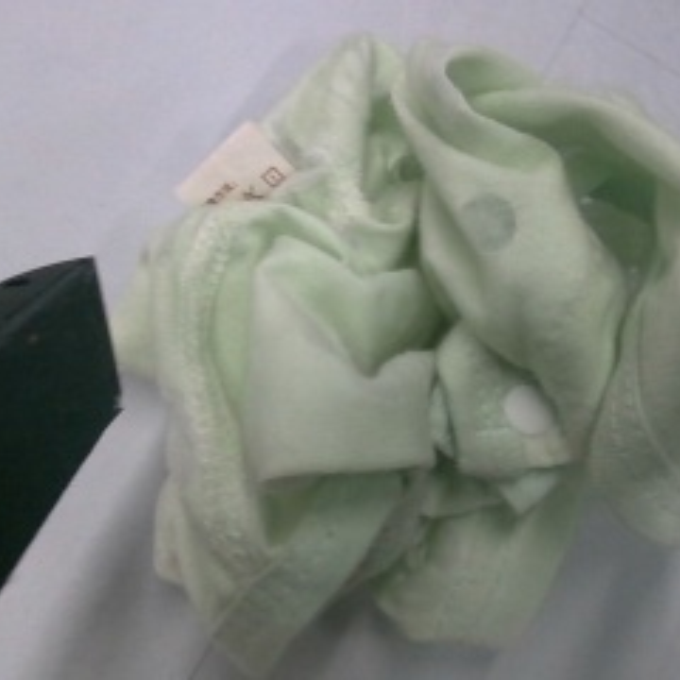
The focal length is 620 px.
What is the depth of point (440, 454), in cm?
11.6
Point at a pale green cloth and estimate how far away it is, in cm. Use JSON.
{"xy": [412, 332], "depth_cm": 11.4}
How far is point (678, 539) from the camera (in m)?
0.102
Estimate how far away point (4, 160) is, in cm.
14.5
